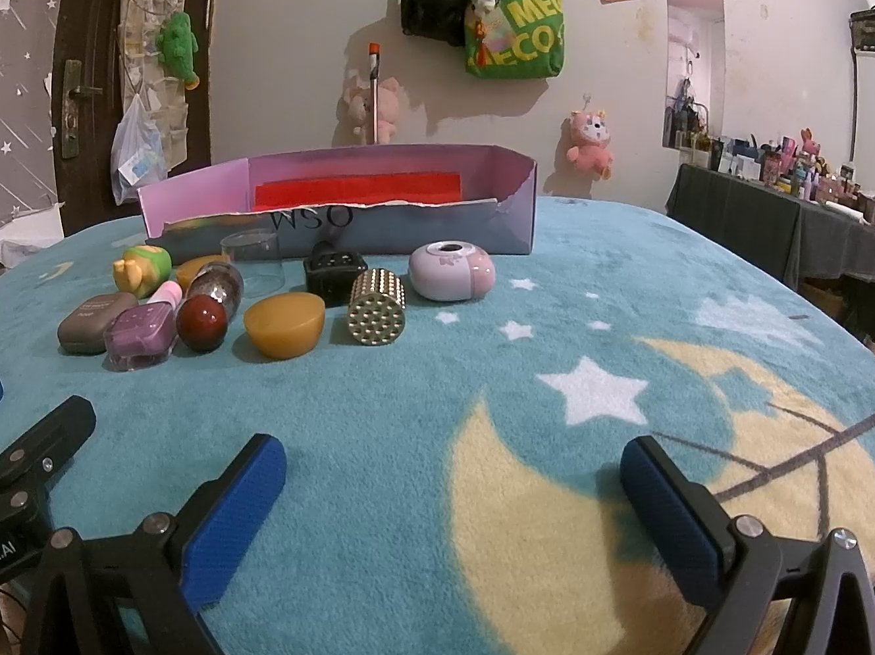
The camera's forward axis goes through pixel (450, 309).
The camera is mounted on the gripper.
Assuming the axes x forward, y left, z up, what is the location of the amber half-dome in mm relative to the camera?
(158, 70, 1)
Locate the studded gold cylinder in 3D relative to the camera. Output x, y, z in mm, where the axes are x forward, y left, z up.
(168, 32, 8)
What is the position of the dark red ball in mm, measured from the camera along the axes x forward, y left, z up?
(157, 113, 1)
